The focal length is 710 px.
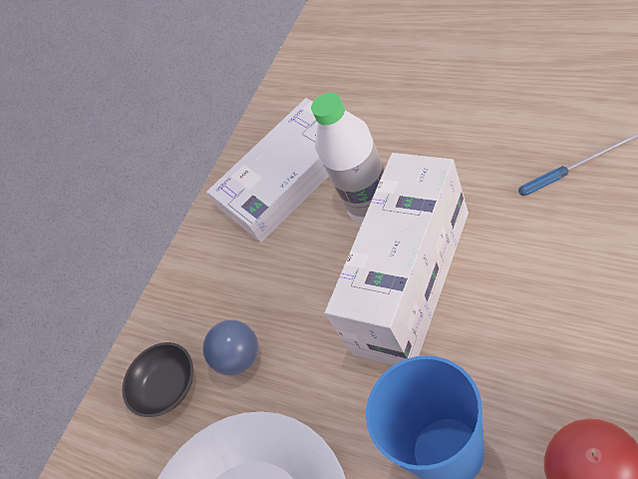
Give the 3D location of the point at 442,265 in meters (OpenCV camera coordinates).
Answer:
(0.122, 0.026, 0.705)

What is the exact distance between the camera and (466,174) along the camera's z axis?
0.785 meters

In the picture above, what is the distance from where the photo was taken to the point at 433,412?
63.0 centimetres

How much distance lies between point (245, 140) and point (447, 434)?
476 mm

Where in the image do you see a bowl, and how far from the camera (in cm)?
[158, 379], 76.5 cm

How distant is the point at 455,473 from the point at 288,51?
0.652 metres

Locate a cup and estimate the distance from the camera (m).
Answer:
(428, 418), 0.634 m

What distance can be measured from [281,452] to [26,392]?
1.457 metres

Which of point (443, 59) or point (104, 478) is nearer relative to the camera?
point (104, 478)

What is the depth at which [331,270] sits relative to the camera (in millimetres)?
774

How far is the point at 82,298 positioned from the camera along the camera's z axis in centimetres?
202.2

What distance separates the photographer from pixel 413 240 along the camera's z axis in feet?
2.123

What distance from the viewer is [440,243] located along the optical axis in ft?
2.259

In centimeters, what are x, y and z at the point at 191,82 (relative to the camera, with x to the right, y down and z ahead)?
(-43.0, -53.1, 240.5)

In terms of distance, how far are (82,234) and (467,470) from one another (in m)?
1.822

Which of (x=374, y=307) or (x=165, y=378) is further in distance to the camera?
(x=165, y=378)

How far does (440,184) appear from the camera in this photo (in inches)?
26.47

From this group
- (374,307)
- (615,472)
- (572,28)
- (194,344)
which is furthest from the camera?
(572,28)

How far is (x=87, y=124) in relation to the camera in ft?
8.102
